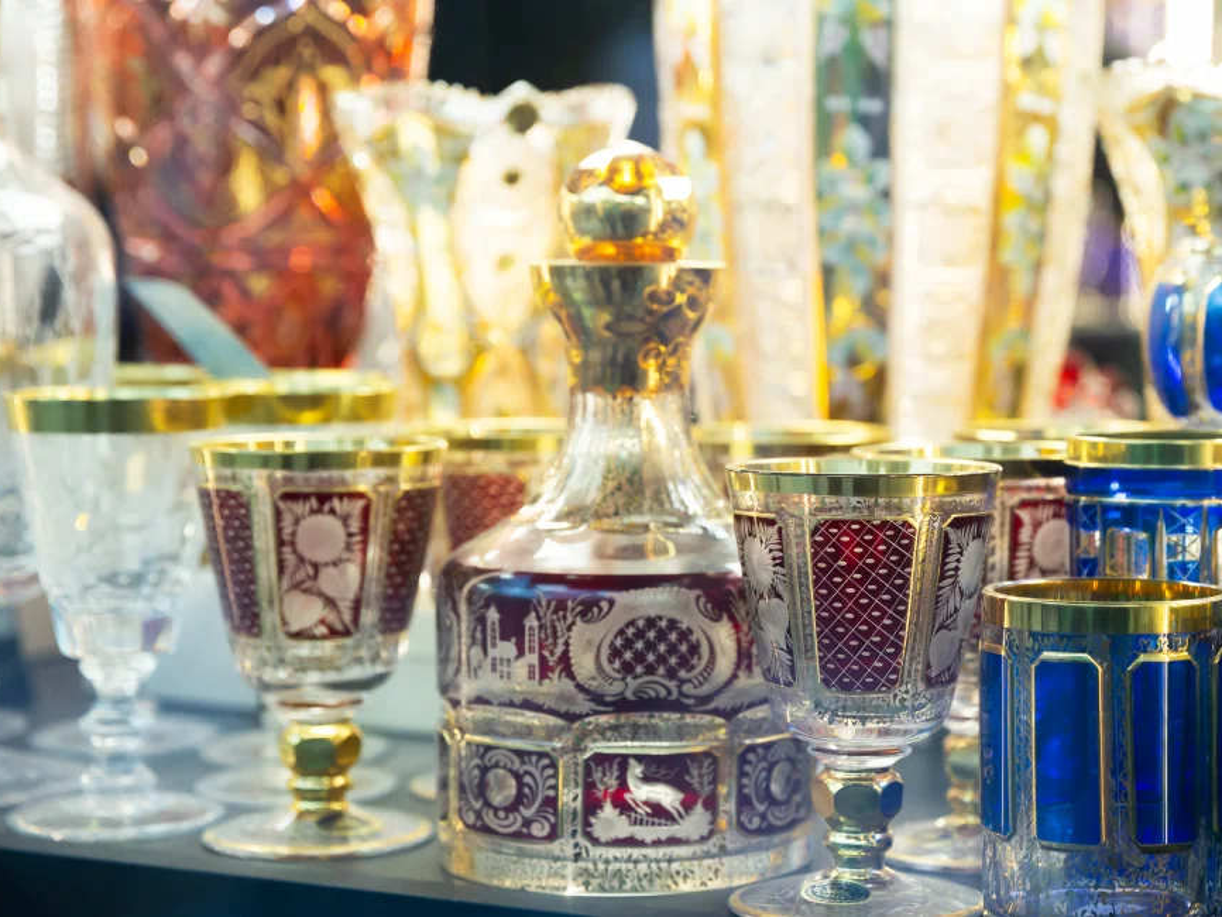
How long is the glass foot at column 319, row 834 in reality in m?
0.078

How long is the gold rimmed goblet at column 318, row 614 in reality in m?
0.143

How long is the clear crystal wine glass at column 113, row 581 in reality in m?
0.161

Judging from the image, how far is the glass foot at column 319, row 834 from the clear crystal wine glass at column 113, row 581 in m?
0.130

